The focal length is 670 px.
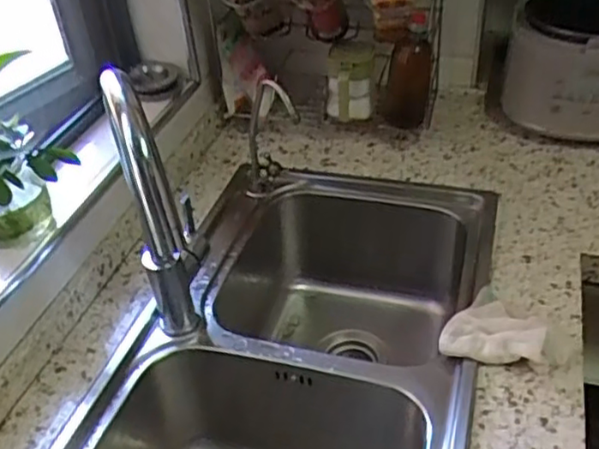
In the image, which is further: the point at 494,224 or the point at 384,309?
the point at 384,309

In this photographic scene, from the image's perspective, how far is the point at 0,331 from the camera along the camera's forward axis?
2.311ft

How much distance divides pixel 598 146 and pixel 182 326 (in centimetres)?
69.5

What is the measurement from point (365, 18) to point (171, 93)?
31.3 centimetres

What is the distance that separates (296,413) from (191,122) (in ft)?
1.64

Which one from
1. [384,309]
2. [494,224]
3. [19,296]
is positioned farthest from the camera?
[384,309]

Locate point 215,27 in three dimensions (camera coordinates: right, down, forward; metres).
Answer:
(-0.130, -0.304, 1.034)

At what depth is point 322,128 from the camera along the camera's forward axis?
3.637 ft

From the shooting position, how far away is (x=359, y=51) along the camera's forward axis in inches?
40.56

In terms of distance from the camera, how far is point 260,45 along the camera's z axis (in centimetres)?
109.7

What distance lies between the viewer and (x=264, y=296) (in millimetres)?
1096

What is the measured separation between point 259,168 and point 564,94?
1.546ft

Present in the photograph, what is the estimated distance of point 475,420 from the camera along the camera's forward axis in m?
0.68

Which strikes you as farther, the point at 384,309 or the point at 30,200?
the point at 384,309

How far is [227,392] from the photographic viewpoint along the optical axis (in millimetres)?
798

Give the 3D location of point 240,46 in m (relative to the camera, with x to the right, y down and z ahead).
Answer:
(-0.095, -0.287, 1.078)

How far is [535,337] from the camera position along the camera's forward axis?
2.307 feet

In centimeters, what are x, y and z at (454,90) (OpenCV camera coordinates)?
(26.3, -22.7, 112.9)

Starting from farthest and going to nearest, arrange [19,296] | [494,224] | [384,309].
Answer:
[384,309] > [494,224] > [19,296]

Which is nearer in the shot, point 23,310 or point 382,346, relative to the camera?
point 23,310

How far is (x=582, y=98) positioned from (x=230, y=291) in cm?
62.0

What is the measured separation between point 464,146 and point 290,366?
501 mm

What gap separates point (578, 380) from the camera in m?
0.70
